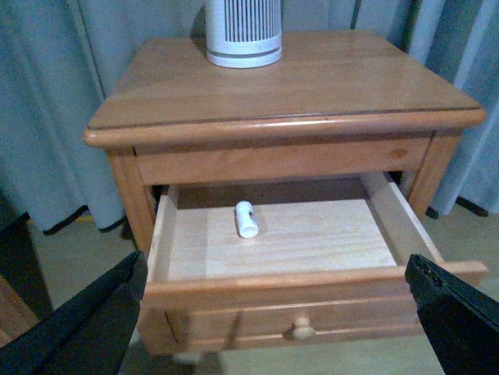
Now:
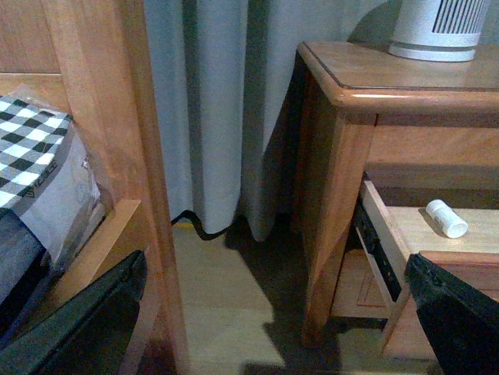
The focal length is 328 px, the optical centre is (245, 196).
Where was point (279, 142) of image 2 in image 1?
hidden
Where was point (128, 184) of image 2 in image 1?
hidden
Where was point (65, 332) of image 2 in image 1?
on the gripper
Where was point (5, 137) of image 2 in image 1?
out of view
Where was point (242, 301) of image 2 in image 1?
hidden
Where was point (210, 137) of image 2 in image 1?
hidden
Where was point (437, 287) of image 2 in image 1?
on the gripper
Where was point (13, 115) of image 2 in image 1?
out of view
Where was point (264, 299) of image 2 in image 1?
hidden
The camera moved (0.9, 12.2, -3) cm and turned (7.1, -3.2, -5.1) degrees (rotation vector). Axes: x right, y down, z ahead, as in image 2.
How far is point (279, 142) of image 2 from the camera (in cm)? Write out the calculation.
Match in image 1: hidden, so can't triangulate
Depth ≈ 75.0 cm
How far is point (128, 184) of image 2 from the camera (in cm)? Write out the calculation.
Match in image 1: hidden, so can't triangulate
Depth ≈ 33.5 cm
